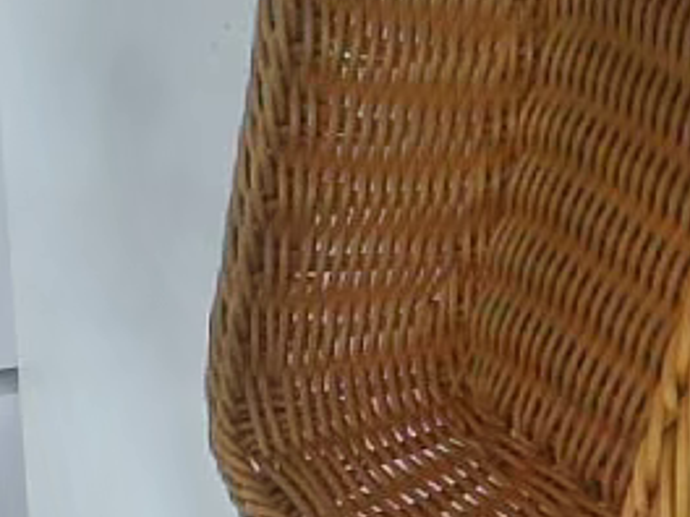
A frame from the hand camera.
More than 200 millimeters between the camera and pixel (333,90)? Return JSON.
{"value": true}
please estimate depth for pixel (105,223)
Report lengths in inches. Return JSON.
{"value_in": 26.6}
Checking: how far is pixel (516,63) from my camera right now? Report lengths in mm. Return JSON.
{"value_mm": 395}
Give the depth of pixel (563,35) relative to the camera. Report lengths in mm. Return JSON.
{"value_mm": 382}
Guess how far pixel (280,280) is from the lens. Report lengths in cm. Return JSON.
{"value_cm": 39.6}
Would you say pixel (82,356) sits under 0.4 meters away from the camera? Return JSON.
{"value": false}
